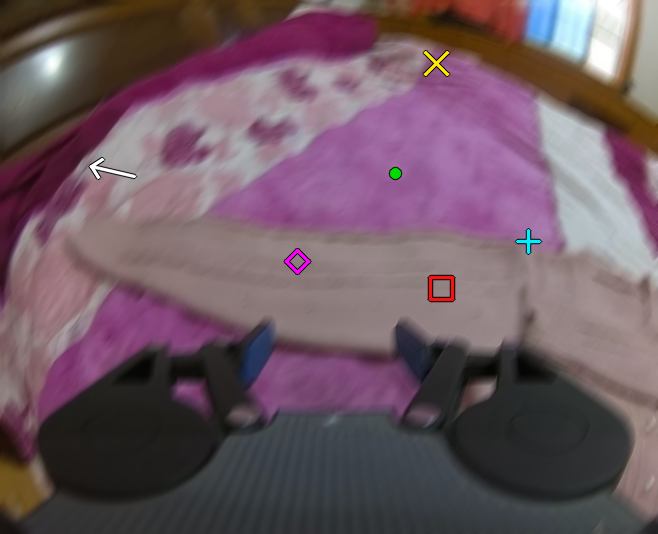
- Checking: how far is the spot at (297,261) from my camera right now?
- 277 mm.
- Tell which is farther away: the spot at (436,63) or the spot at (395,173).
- The spot at (436,63).
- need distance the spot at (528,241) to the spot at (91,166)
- 597 mm.
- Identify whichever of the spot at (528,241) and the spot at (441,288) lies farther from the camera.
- The spot at (528,241).
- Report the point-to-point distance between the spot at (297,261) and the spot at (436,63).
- 1040 mm.
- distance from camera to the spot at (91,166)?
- 306 mm.
